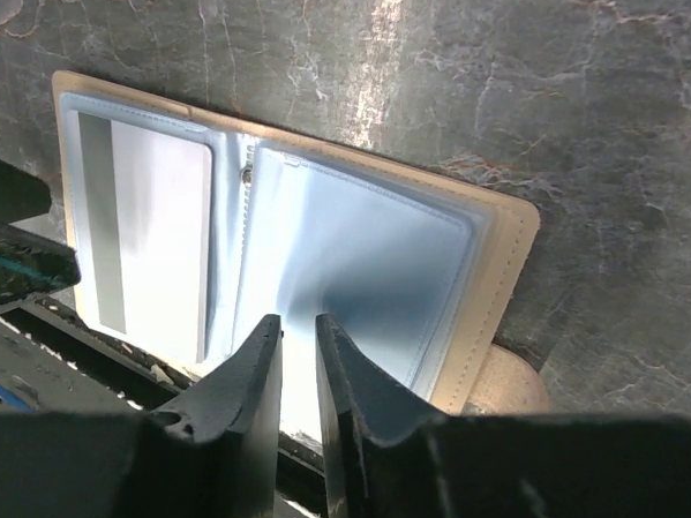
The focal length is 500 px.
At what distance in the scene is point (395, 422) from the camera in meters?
0.073

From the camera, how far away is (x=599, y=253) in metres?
0.121

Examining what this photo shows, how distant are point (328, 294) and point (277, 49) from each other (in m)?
0.071

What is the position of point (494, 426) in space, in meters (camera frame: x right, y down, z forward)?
(0.010, 0.011, 0.034)

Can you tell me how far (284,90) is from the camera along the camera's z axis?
136 mm

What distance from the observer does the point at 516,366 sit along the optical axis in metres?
0.140

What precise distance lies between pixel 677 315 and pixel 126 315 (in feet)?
0.585

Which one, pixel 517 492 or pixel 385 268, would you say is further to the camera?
pixel 385 268

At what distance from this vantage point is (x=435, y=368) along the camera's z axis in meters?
0.147

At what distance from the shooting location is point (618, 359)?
0.422 feet

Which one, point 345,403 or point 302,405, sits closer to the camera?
point 345,403

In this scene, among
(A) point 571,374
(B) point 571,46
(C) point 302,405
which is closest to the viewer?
(B) point 571,46

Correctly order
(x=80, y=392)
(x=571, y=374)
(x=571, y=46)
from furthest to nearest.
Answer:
(x=80, y=392)
(x=571, y=374)
(x=571, y=46)

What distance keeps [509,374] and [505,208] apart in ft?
0.159

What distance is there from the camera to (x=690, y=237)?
4.43 inches

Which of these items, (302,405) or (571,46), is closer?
(571,46)

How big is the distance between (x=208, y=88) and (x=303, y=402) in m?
0.110

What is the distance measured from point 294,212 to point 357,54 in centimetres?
4.6

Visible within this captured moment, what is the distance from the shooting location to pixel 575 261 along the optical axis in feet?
0.406

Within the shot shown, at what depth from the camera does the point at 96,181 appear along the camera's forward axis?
0.168 metres

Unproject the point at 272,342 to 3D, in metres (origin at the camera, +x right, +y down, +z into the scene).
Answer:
(-0.017, 0.020, 0.117)

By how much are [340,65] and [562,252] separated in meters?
0.072

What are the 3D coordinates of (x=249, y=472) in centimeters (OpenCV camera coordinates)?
(-1.2, 2.7, 6.2)
